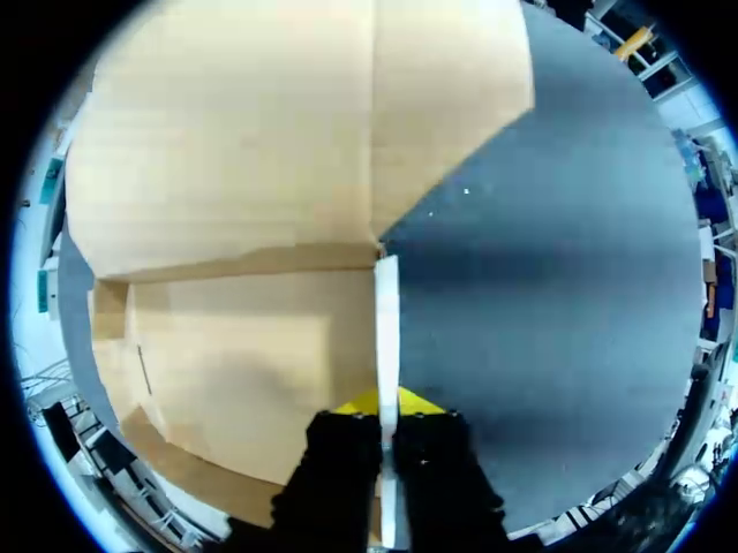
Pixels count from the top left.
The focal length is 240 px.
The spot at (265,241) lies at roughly 11 cm from the camera.
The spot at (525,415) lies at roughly 11 cm from the camera.
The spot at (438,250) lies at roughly 11 cm from the camera.
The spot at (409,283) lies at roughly 11 cm from the camera.
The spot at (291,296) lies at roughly 11 cm from the camera.
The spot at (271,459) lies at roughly 11 cm from the camera.
